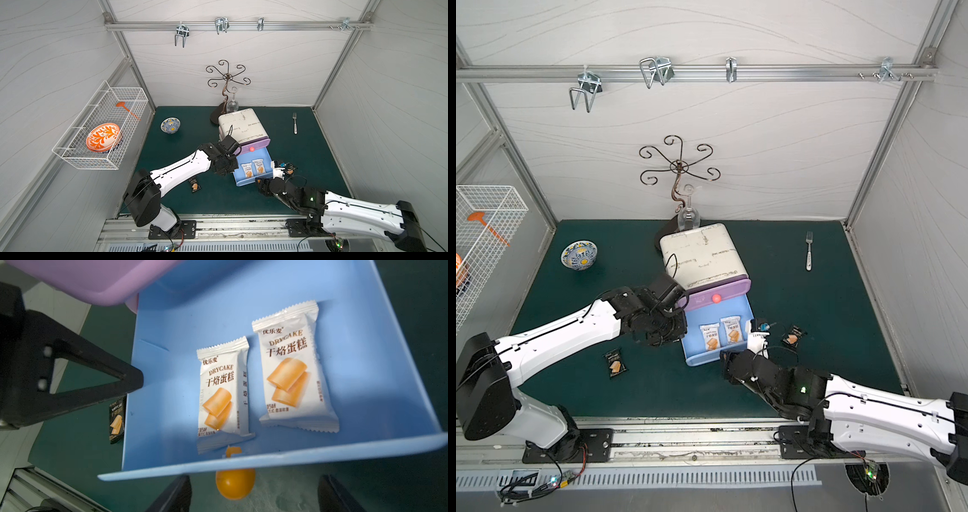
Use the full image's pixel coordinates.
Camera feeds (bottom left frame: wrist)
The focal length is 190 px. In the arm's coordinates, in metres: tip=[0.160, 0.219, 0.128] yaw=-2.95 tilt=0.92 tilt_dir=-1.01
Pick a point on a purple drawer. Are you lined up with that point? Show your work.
Purple drawer: pixel (92, 261)
Spot straight below the gripper: (300, 477)
Error right in the picture ≈ -0.085 m
Error up in the picture ≈ 0.125 m
Picture right, in the arm's axes = (cos(yaw), sin(yaw)) = (cos(-2.95), sin(-2.95)) = (-0.982, -0.190)
Picture up, in the arm's axes = (-sin(yaw), cos(yaw)) = (0.190, -0.982)
Move = error right * picture right + error up * picture up = -0.085 * (-0.982, -0.190) + 0.125 * (0.190, -0.982) = (0.107, -0.107) m
Goal = tip + move = (0.160, 0.219) + (0.107, -0.107) = (0.267, 0.112) m
Length of the move = sqrt(0.107^2 + (-0.107)^2) = 0.151 m
Lined up (within 0.02 m)? 0.151 >= 0.02, so no
